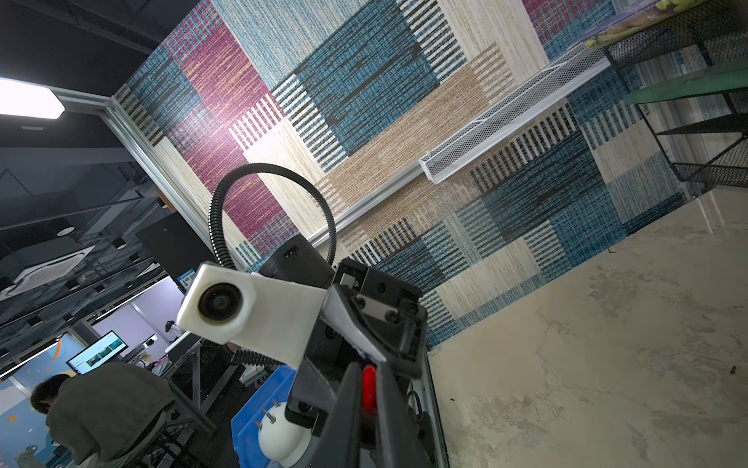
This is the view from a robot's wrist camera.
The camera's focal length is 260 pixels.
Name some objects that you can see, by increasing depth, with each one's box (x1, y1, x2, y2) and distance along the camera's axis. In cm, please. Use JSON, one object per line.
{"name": "white wire mesh shelf", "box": [419, 44, 610, 183], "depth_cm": 49.2}
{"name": "white round object", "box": [258, 402, 311, 468], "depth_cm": 63.7}
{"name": "blue plastic bin", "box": [231, 366, 295, 468], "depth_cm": 80.4}

